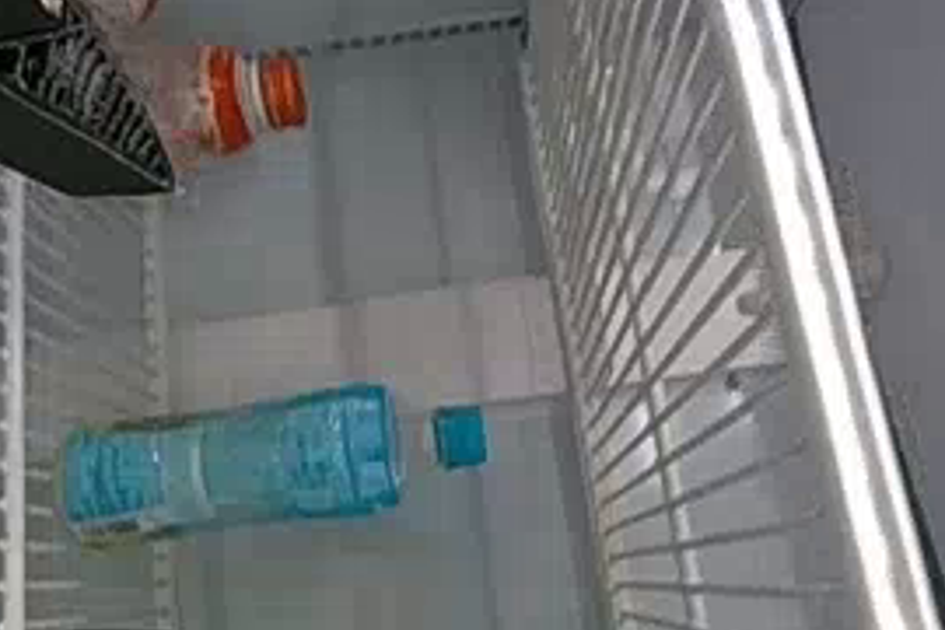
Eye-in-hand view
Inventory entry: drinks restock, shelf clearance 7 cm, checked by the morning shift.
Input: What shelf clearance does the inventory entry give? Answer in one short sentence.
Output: The shelf clearance is 7 cm.
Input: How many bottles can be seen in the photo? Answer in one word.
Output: Two
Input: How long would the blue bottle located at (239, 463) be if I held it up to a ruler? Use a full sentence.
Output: The overall length of the blue bottle located at (239, 463) works out to 160 mm.
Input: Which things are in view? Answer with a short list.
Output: Blue bottle, orange-capped clear bottle, white wire racks, black gripper part
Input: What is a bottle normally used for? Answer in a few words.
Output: Holding liquids
